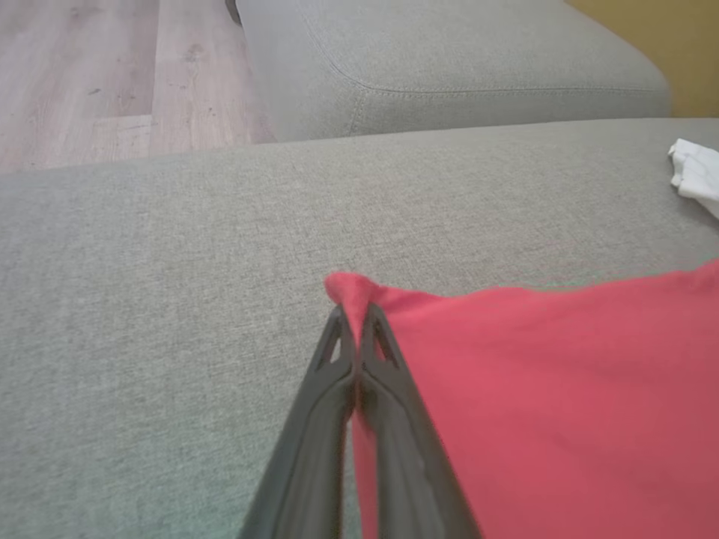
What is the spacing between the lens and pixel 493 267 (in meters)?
0.178

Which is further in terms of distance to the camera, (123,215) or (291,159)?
(291,159)

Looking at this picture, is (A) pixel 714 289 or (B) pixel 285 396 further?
(A) pixel 714 289

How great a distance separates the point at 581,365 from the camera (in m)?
0.146

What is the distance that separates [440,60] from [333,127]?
14.5 centimetres

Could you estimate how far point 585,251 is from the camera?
0.629 feet

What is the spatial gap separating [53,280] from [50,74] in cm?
122.3

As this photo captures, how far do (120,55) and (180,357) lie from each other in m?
1.339

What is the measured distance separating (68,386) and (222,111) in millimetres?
972

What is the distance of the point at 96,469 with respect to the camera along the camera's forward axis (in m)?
0.107

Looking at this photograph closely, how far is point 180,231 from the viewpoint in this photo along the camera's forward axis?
17.9 cm

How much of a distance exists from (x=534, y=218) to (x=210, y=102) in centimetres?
99.3

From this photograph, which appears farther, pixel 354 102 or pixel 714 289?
pixel 354 102

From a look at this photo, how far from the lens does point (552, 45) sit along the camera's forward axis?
490 millimetres

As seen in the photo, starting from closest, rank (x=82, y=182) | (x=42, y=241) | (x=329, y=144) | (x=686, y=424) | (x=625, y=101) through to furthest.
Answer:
(x=686, y=424), (x=42, y=241), (x=82, y=182), (x=329, y=144), (x=625, y=101)

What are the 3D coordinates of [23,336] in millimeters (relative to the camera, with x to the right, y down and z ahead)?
(-129, 26, 134)

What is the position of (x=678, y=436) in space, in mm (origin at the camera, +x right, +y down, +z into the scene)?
(120, 63, 131)

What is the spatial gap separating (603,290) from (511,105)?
0.353 meters

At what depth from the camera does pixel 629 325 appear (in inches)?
6.26

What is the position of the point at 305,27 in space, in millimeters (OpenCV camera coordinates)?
(-73, -328, 503)

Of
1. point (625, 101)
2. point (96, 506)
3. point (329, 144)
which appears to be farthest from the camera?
point (625, 101)

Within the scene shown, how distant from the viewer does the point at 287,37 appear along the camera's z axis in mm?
552

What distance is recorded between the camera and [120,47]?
3.691 feet
